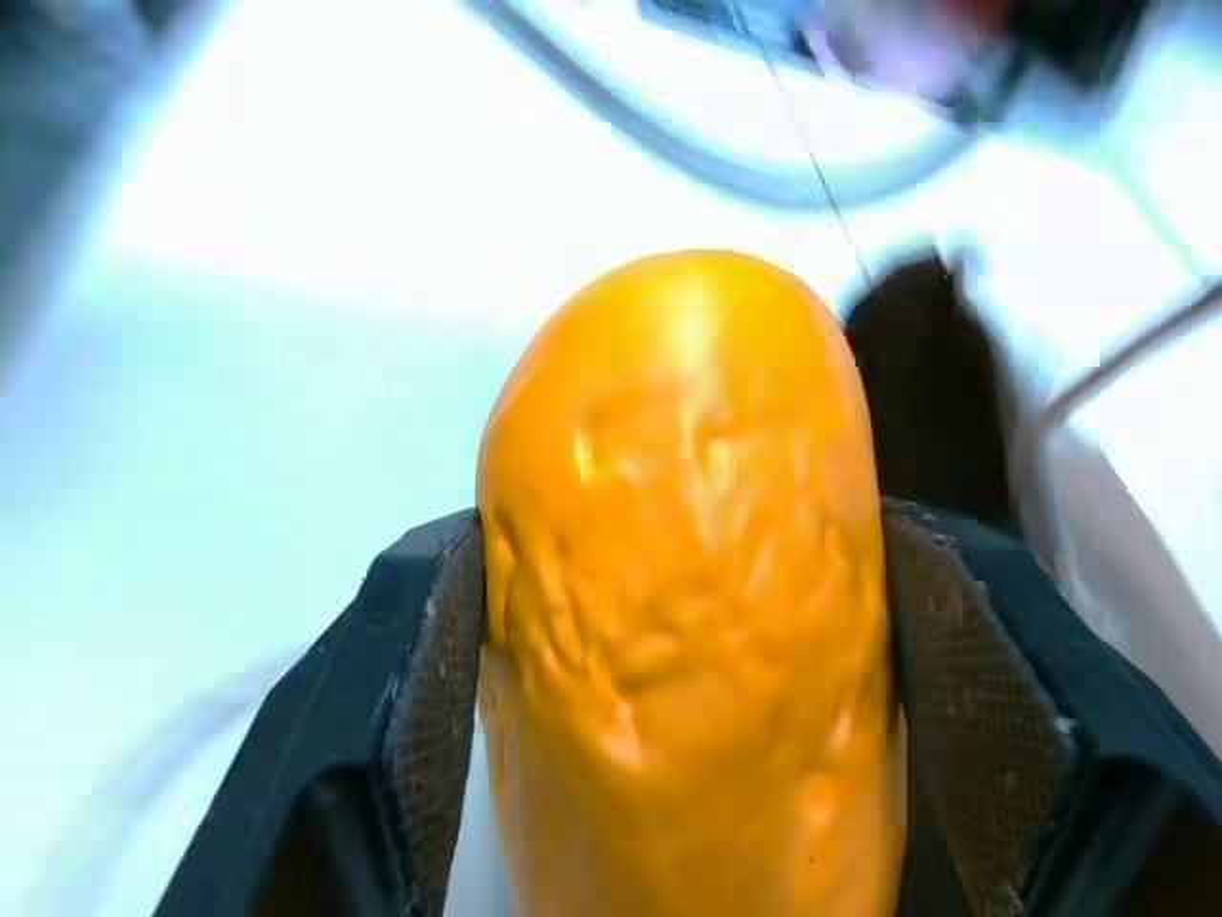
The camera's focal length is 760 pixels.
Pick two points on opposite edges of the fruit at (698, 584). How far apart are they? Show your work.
Actual size ≈ 4.5 cm
Edges: (490, 587), (883, 583)
Size in the image = √((883 - 490)² + (587 - 583)²) = 393 px
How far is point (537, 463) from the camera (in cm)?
8.5
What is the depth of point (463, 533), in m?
0.089
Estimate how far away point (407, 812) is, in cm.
6.5
